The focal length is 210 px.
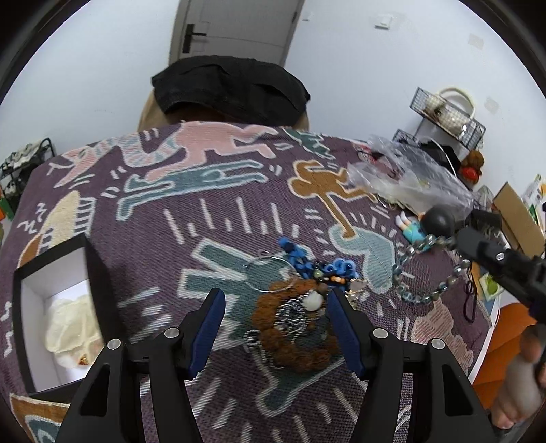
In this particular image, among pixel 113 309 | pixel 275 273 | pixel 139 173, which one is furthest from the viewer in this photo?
pixel 139 173

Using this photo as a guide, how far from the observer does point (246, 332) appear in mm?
166

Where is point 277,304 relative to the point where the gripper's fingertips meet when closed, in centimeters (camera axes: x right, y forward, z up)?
(0.2, 3.8, -2.1)

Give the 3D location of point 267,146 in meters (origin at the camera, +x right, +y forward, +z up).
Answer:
(-0.016, 0.392, 0.180)

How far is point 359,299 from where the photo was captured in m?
0.21

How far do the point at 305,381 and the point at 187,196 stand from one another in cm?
24.9

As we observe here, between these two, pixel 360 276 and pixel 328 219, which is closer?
pixel 360 276

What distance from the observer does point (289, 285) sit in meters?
0.18

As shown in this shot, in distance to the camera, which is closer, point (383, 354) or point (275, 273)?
point (383, 354)

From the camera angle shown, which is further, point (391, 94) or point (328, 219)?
point (391, 94)

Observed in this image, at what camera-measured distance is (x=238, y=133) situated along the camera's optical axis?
377 mm

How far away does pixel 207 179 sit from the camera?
0.934 feet

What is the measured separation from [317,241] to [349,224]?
70 millimetres

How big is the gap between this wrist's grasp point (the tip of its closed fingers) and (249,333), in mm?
63

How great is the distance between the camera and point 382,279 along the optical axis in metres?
0.24

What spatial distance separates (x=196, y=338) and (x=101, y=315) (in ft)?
0.31

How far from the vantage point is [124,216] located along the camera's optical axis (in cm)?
20.8

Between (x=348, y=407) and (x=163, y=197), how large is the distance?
312 millimetres

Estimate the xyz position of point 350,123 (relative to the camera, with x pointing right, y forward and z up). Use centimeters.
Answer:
(40.1, 94.2, 59.8)

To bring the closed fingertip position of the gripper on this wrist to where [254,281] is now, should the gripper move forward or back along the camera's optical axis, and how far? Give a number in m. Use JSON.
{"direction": "forward", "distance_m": 0.069}

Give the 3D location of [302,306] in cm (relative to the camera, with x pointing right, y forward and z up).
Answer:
(2.4, 17.4, -6.0)

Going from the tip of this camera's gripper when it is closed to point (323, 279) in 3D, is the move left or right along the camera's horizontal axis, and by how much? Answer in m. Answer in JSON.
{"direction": "right", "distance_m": 0.046}

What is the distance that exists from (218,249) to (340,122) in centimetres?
110.7

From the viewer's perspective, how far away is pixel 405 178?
0.29 m

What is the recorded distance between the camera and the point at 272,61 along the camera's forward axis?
47.69 inches

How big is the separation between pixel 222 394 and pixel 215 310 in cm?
8.7

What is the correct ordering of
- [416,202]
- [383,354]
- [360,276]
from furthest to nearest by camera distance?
[416,202] > [360,276] > [383,354]
